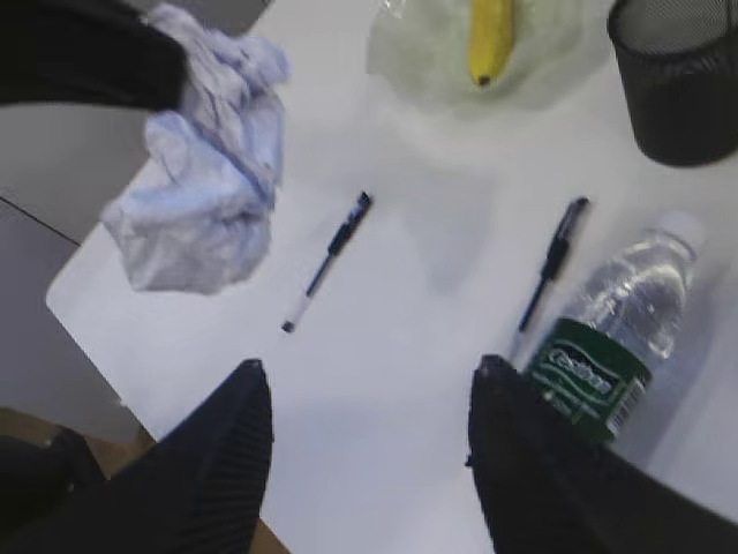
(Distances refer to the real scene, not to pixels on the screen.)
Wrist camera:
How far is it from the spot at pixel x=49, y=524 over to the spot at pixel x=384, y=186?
Roughly 50.3 centimeters in a straight line.
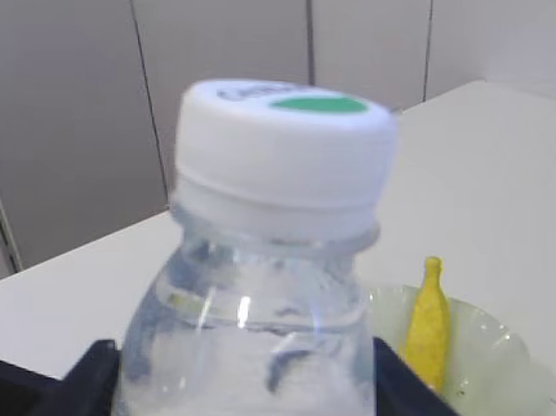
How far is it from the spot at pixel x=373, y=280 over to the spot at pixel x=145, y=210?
Roughly 96.8 centimeters in a straight line.
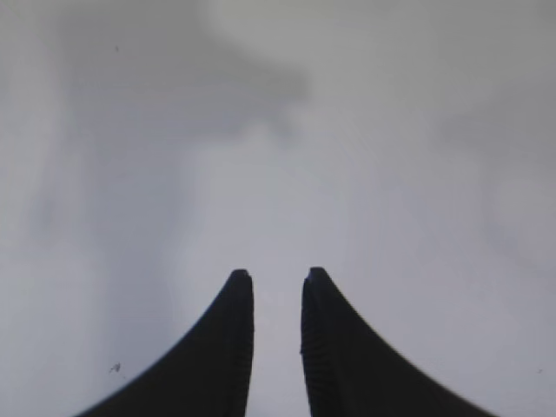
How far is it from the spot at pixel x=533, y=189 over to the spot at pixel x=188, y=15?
Roughly 29.1 centimeters in a straight line.
